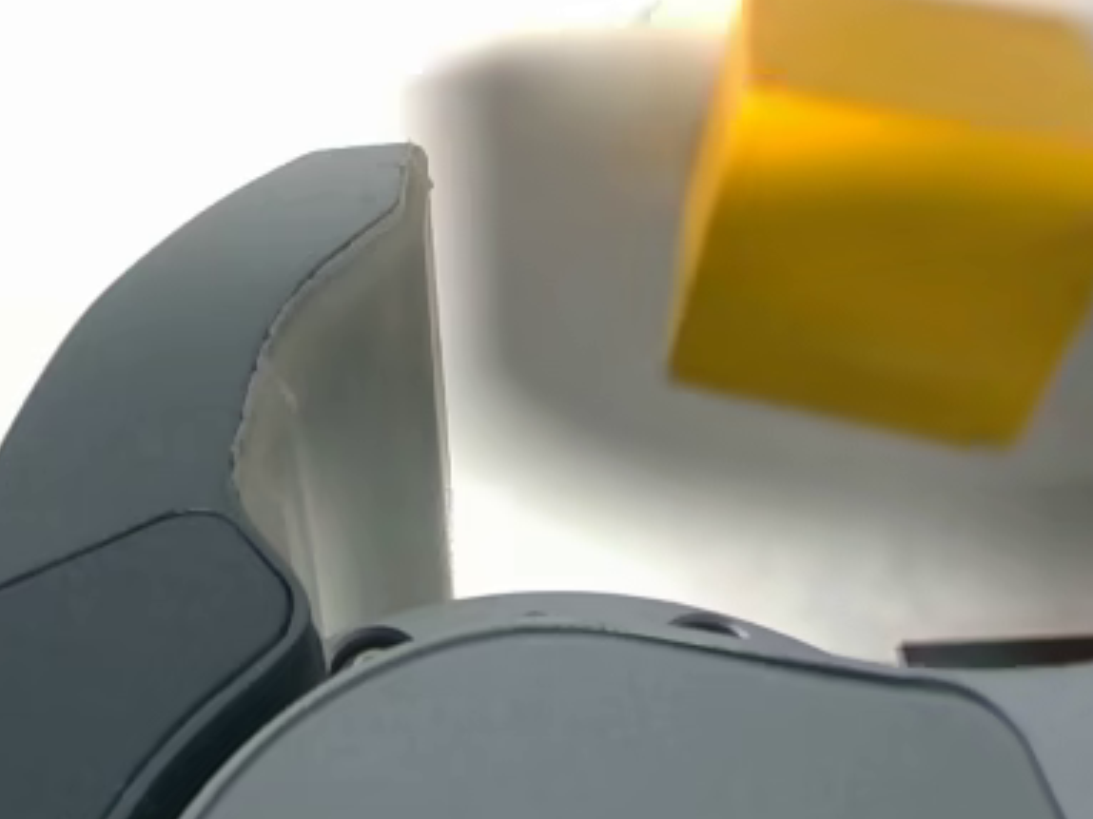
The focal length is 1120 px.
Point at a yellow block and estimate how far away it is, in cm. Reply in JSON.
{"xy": [908, 209], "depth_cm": 11.6}
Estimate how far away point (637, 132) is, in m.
0.162
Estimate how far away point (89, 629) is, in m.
0.069
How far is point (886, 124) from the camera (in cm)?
11.1
